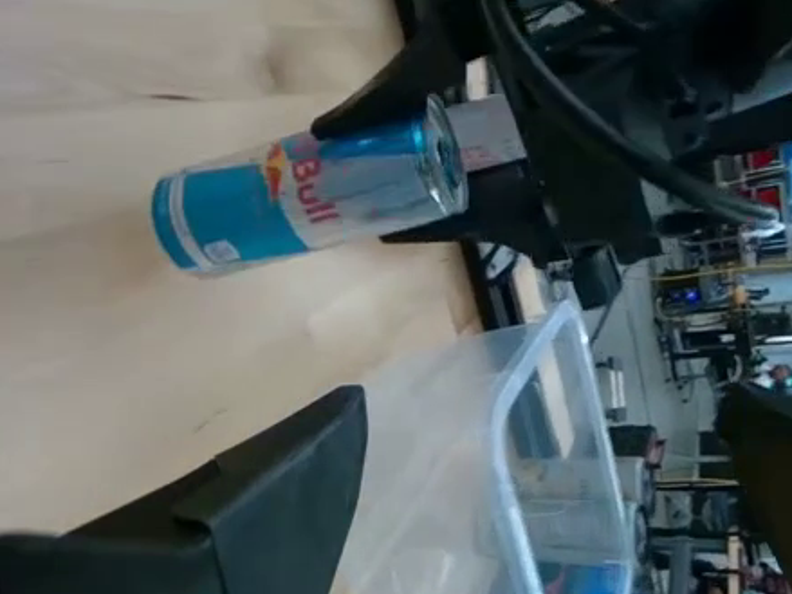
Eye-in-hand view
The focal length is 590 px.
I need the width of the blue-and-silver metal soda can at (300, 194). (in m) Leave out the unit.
0.047
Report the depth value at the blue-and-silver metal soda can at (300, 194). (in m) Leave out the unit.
0.238
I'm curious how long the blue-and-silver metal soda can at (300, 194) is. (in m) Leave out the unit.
0.134
